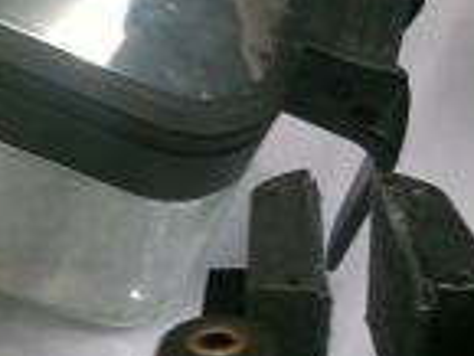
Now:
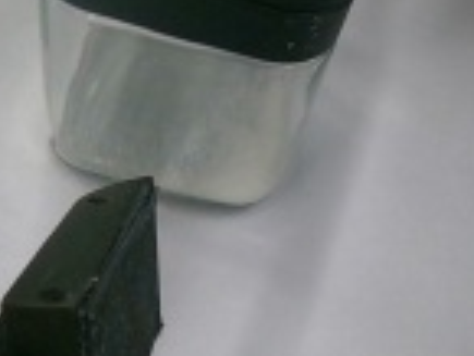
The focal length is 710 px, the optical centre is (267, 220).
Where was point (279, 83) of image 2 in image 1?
moved
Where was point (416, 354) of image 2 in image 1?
out of view
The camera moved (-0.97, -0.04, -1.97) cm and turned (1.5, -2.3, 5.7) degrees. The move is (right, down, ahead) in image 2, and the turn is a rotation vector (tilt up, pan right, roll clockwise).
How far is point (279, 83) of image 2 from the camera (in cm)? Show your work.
Match in image 1: it moved, so can't triangulate
Estimated depth ≈ 16.8 cm
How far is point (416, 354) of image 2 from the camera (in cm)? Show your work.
Match in image 1: out of view, so can't triangulate
Estimated depth ≈ 20.4 cm
